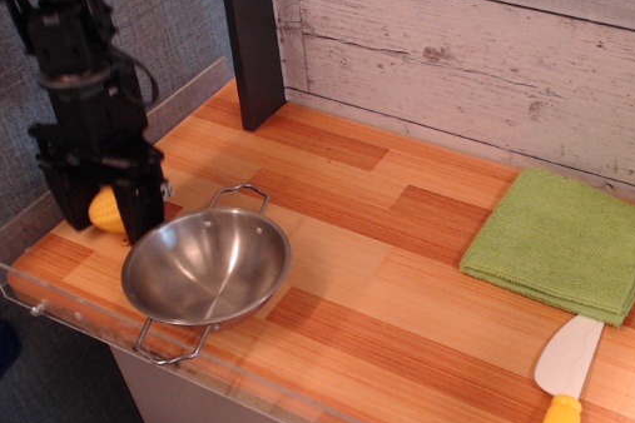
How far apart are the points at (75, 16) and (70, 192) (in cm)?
12.4
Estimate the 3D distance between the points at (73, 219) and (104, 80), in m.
0.109
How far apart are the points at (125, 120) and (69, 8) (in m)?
0.072
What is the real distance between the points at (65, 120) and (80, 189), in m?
0.062
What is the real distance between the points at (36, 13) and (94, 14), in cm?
3.2
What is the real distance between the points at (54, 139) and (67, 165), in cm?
2.2
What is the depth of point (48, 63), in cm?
42.3
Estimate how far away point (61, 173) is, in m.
0.478
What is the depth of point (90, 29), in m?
0.426
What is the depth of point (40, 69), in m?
0.426
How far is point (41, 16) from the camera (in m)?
0.410
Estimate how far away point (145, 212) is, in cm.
48.4
